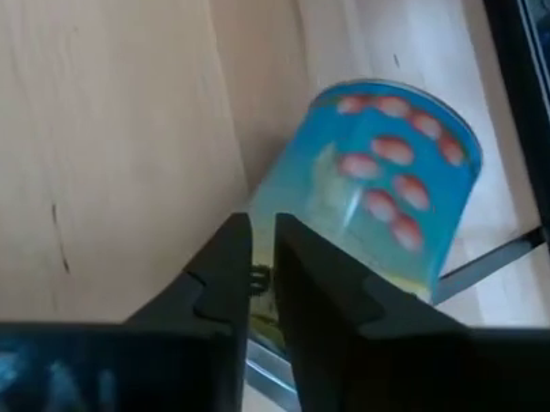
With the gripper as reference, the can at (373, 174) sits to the right.
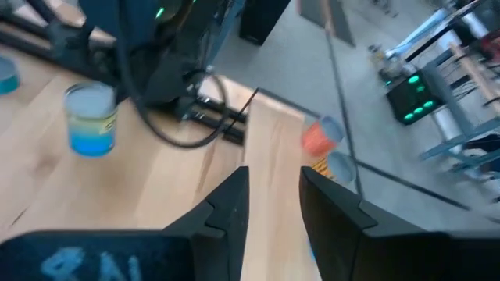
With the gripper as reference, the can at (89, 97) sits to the left.
